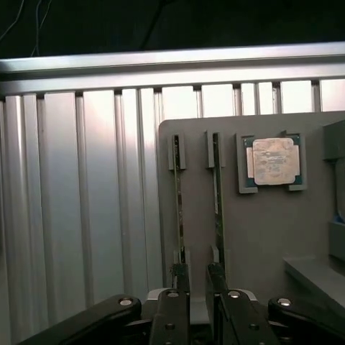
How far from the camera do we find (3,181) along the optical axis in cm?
29.0

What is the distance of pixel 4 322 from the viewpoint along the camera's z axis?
286mm

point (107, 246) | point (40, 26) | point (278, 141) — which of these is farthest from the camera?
point (40, 26)

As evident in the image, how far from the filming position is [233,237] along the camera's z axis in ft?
0.900

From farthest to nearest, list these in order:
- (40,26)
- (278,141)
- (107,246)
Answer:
(40,26) > (107,246) > (278,141)

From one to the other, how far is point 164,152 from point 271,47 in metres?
0.153

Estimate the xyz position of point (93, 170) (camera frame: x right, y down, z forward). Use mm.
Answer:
(-79, -2, 287)

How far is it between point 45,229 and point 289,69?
29.7 cm

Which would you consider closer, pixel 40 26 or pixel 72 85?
pixel 72 85

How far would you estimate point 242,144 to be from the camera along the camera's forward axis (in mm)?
266

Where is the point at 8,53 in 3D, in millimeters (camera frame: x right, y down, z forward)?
(-674, -491, 1170)

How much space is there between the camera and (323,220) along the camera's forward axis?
273mm

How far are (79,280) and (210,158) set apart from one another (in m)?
0.178

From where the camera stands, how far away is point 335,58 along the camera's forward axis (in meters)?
0.284

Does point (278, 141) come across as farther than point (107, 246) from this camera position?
No

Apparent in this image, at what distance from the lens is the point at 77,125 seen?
0.292m

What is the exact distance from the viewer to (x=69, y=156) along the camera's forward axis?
28.8cm

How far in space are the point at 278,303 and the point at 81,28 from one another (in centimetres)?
128.9

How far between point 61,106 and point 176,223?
166mm

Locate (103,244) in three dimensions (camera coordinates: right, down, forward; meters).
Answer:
(-0.070, 0.072, 0.284)

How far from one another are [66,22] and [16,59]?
1.034m

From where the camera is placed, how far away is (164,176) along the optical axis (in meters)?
0.280
